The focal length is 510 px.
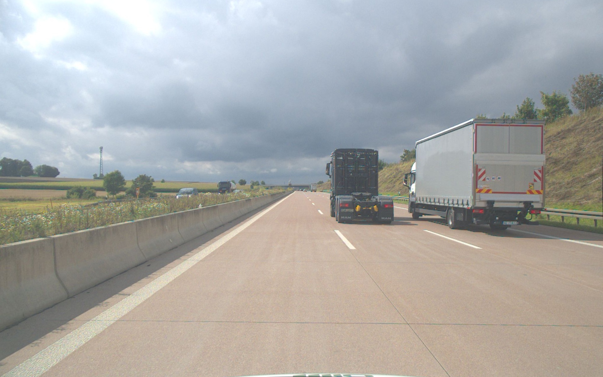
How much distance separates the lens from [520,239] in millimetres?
16274

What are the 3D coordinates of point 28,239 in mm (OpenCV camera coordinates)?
(-3602, 664, 6579)

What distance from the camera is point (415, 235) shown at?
17.3 metres

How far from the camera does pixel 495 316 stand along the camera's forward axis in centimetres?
618

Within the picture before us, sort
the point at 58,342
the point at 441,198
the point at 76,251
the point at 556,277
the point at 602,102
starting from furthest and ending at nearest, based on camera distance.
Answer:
the point at 602,102 > the point at 441,198 > the point at 556,277 > the point at 76,251 > the point at 58,342

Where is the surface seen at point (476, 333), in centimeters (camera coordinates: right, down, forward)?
(186, 154, 556)

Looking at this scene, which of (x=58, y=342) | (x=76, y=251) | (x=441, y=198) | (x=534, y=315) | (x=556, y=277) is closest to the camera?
(x=58, y=342)

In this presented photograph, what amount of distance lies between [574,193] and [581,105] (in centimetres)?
2837

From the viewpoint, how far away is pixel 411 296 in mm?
7388

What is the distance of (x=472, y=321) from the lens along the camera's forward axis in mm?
5999

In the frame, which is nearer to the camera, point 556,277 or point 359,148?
point 556,277

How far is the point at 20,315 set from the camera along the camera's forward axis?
569 cm

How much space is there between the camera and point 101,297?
7.18 m

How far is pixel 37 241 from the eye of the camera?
671 centimetres

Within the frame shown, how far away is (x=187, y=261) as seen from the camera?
35.0 feet

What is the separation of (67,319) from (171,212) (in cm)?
796

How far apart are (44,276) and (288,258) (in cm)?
559

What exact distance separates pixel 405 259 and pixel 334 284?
341 cm

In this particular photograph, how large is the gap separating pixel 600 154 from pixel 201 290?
35.8 metres

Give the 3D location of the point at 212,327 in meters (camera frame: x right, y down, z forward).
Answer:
(-1.04, 1.50, 5.61)

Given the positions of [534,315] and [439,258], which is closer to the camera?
[534,315]

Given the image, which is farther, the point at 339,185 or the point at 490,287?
the point at 339,185

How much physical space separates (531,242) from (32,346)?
46.4 ft
